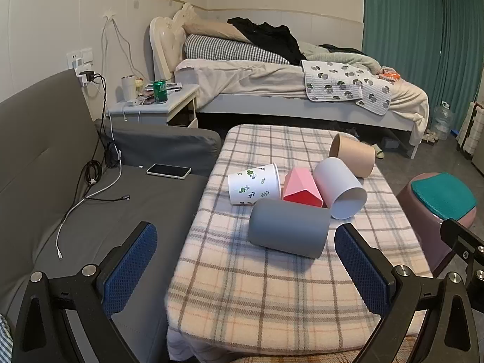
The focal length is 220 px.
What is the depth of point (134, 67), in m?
1.151
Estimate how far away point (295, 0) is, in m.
2.132
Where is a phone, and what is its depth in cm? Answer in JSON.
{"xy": [157, 170], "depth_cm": 78.0}
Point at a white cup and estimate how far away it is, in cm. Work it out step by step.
Pixel: (248, 186)
Edges: (229, 190), (279, 180)
Size in the image = sqrt((279 - 229)**2 + (190 - 180)**2) = 51 px
Physical size ~ 8.1 cm
Distance from the camera = focal length * physical size / size in the image = 220 * 8.1 / 51 = 34.9 cm
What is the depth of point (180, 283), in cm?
24.1
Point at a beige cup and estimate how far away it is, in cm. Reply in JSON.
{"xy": [358, 155], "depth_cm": 40.0}
